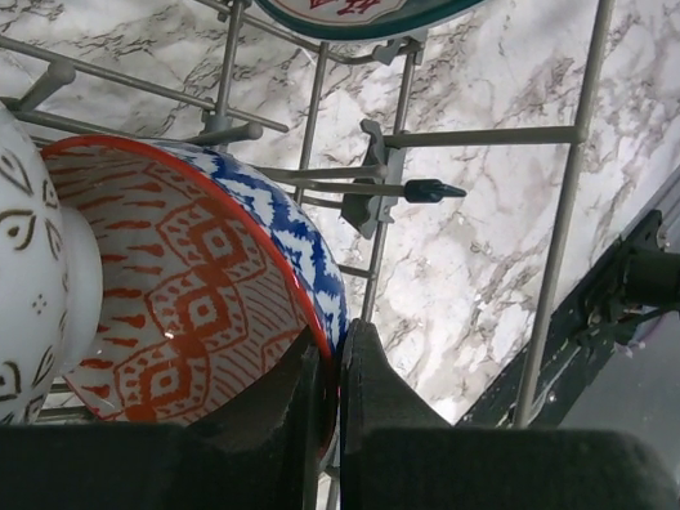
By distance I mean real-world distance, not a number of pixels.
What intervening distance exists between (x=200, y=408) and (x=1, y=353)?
9.6cm

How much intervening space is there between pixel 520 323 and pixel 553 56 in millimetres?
231

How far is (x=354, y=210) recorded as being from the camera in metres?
0.21

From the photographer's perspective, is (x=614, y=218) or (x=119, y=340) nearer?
(x=119, y=340)

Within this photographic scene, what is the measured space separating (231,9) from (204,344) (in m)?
0.13

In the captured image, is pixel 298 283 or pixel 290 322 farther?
pixel 290 322

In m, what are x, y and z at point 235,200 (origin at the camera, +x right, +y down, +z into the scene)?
(-0.024, -0.012, 0.118)

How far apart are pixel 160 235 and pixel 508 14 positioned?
32.8 centimetres

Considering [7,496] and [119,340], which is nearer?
[7,496]

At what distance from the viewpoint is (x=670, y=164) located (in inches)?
24.20

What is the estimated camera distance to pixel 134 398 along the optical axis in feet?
0.59

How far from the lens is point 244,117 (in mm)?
254

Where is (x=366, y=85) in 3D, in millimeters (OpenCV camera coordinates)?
(16, -100, 302)

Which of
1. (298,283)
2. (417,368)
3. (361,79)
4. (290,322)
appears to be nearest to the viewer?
(298,283)

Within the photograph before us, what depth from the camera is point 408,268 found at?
1.131 ft

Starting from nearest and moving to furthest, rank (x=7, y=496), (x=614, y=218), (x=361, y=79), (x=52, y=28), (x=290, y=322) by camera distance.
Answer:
(x=7, y=496) < (x=290, y=322) < (x=52, y=28) < (x=361, y=79) < (x=614, y=218)

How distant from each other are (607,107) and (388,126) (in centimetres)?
30.0

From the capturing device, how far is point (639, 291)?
530 millimetres

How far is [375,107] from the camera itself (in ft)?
1.01

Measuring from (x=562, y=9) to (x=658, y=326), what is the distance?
45.6 centimetres

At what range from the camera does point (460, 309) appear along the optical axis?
15.19 inches

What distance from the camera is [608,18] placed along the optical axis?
150mm

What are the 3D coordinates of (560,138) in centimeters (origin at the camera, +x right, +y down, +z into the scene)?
(6.7, -3.5, 15.2)
